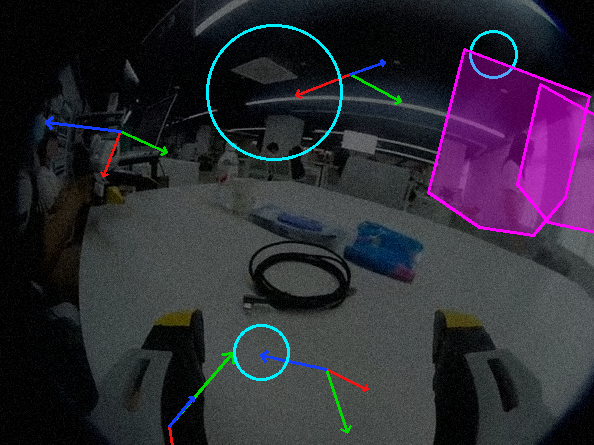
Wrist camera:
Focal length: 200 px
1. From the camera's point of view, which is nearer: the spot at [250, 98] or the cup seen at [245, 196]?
the cup seen at [245, 196]
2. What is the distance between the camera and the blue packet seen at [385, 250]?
0.33 m
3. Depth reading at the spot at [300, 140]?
5.02 m
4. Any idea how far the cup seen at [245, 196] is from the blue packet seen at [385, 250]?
0.34 m
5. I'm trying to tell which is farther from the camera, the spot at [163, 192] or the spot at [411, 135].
the spot at [411, 135]
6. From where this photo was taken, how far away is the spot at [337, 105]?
4.28 m
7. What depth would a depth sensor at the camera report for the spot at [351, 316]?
0.21 m
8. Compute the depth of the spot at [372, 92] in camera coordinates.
3.15 m
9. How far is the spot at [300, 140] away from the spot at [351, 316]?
5.42 m
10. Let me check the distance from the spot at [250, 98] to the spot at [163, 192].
4.97 m
